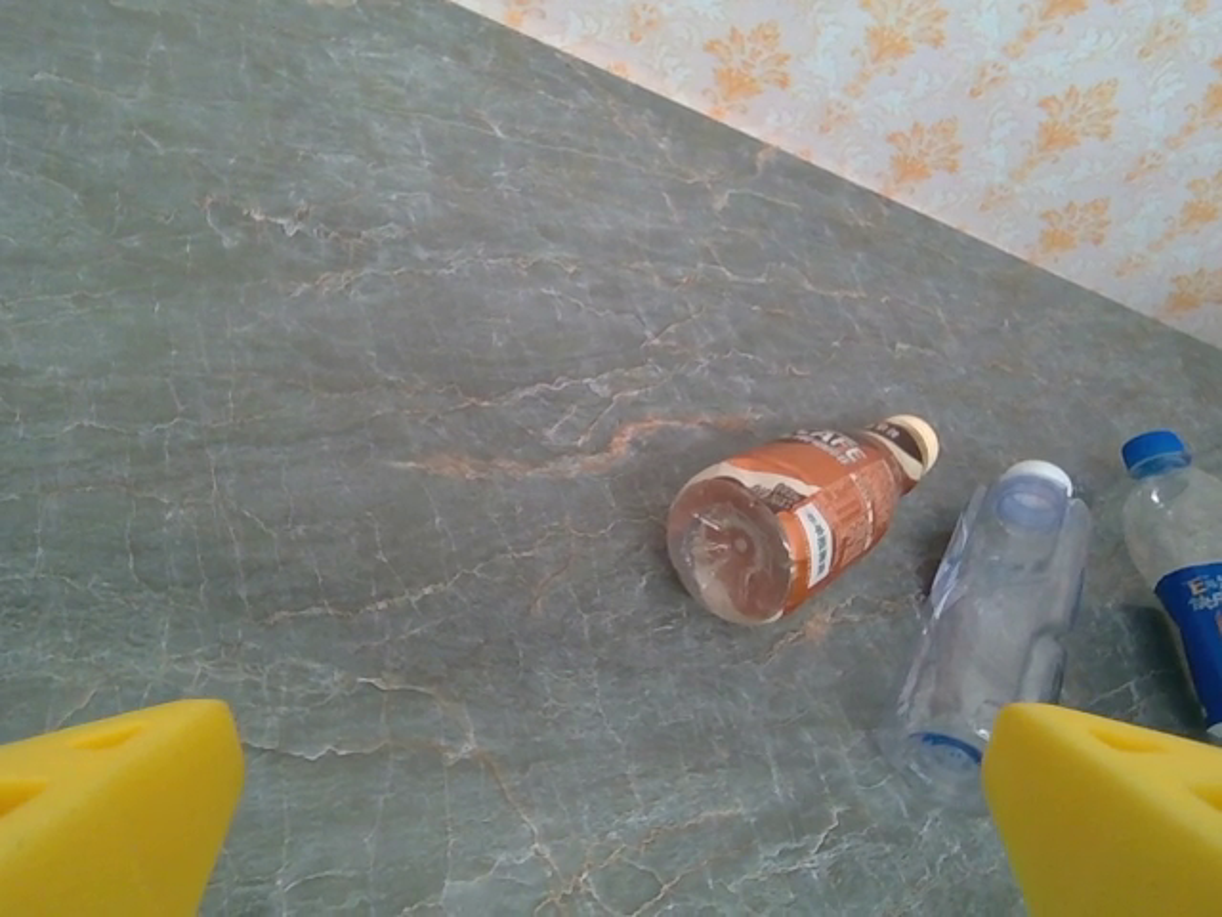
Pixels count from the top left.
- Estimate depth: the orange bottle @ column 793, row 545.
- Roughly 0.248 metres.
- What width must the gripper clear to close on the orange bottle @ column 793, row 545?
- Roughly 0.054 metres.
